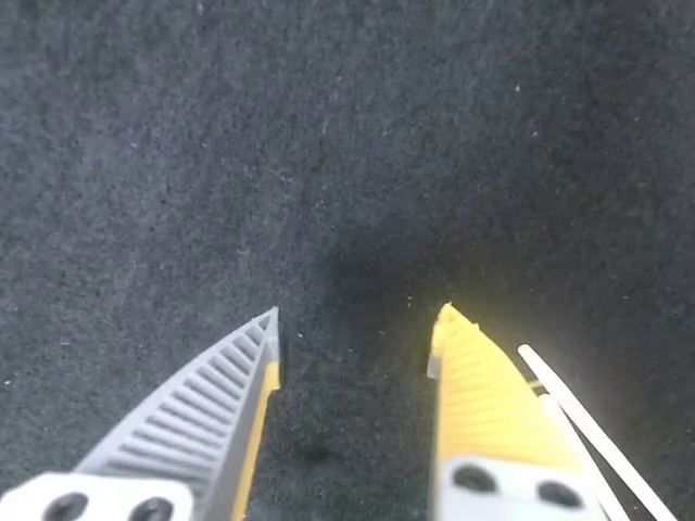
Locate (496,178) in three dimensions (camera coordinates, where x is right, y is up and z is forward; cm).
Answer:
(4.5, 2.1, 13.9)

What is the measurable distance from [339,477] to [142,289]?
0.089 meters

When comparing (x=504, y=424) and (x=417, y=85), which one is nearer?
(x=504, y=424)

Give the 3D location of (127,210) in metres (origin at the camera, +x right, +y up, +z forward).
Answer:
(-0.056, 0.012, 0.134)

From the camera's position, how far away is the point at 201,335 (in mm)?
148

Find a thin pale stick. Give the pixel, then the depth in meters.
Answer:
(591,429), 0.165 meters

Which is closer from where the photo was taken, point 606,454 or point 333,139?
point 333,139

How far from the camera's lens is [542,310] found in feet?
0.498

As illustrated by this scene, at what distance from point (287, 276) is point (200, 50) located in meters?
0.064

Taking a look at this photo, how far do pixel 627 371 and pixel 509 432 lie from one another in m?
0.088

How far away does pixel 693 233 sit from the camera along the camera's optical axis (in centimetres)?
14.8

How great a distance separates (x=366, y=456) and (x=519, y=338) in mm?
63

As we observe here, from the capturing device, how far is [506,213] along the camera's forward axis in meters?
0.142

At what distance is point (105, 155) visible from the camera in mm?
130

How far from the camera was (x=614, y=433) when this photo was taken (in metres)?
0.167

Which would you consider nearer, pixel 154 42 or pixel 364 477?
pixel 154 42

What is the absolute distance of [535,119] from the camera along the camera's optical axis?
0.135 metres

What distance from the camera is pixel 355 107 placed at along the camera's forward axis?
131 mm
